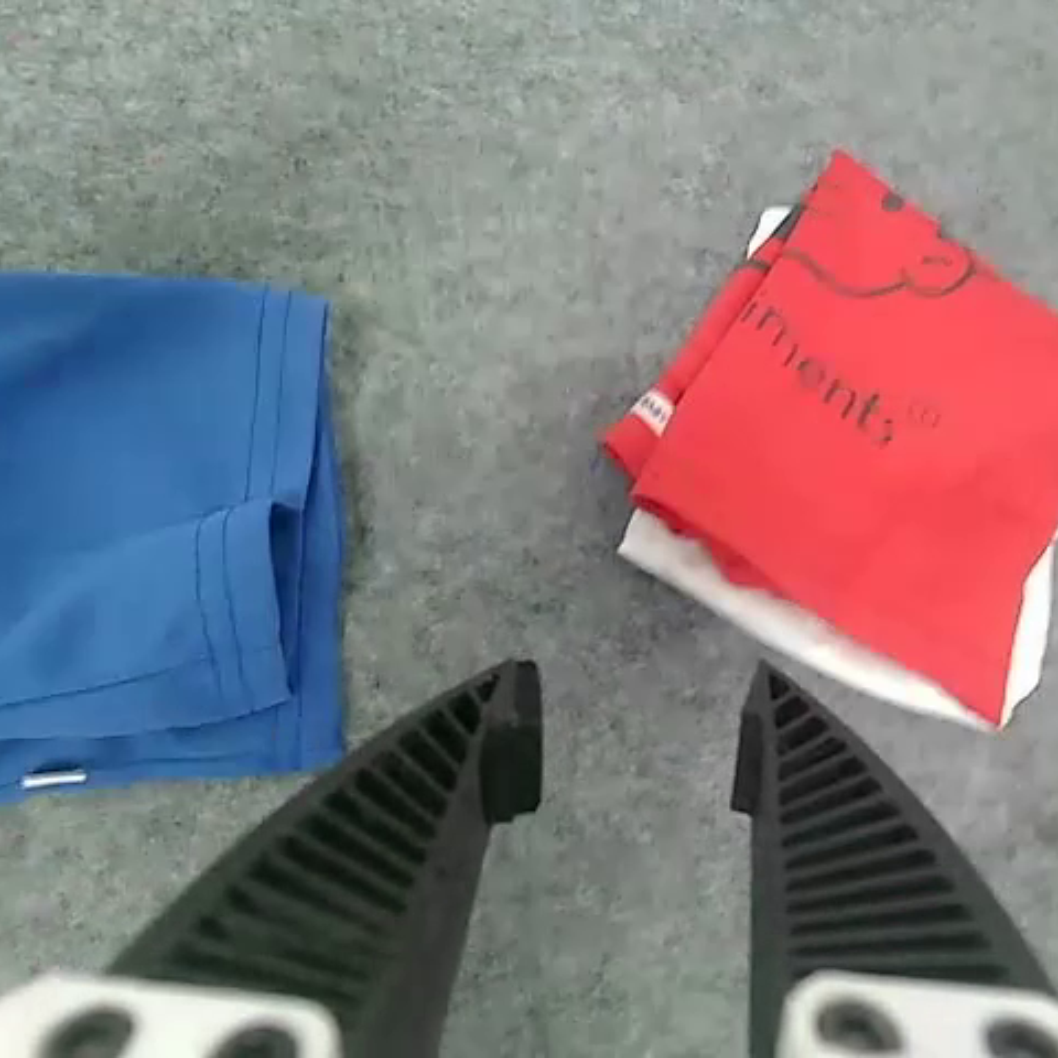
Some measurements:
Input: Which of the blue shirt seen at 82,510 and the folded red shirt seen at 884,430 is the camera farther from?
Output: The folded red shirt.
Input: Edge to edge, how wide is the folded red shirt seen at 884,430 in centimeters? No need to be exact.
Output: ~15 centimeters.
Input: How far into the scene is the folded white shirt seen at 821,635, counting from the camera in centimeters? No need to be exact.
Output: ~34 centimeters.
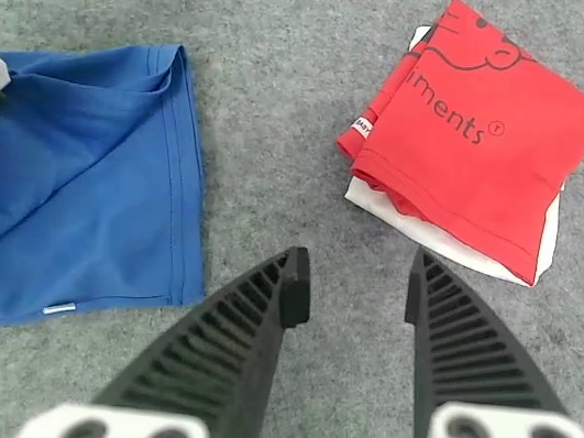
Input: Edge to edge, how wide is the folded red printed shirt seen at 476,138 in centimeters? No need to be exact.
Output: ~17 centimeters.
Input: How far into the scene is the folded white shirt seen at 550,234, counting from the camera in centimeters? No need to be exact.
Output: ~38 centimeters.
